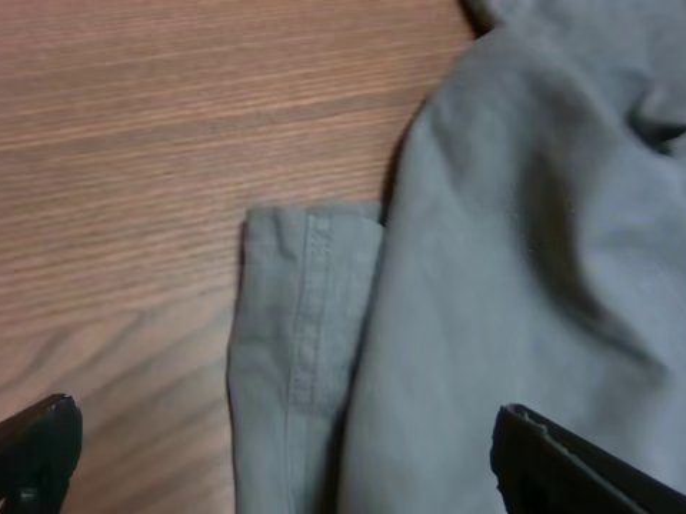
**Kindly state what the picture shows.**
The picture shows a rumpled grey cloth on a brown wood-grain surface, with two black gripper fingers at the lower edges of the view.

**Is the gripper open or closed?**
The gripper is open.

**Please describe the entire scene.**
A piece of grey fabric lies loosely on a brown surface with a wood-grain pattern. The fabric has soft folds, and a stitched seam runs along a section near the centre of the view. Two dark gripper fingers are visible at the lower left and lower right.

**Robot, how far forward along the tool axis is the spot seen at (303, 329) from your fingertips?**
around 3.8 inches

